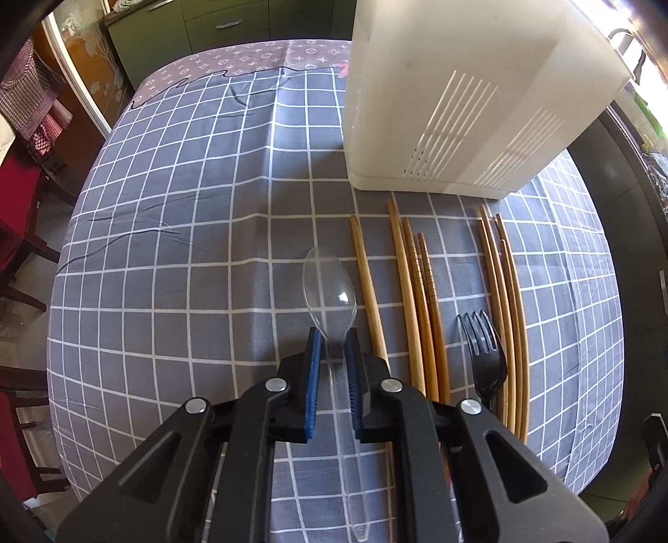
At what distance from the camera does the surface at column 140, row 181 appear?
150 mm or so.
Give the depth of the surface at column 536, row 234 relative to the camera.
Around 164 mm.
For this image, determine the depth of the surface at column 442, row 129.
That's 100 mm.
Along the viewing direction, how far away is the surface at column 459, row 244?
152 mm from the camera.
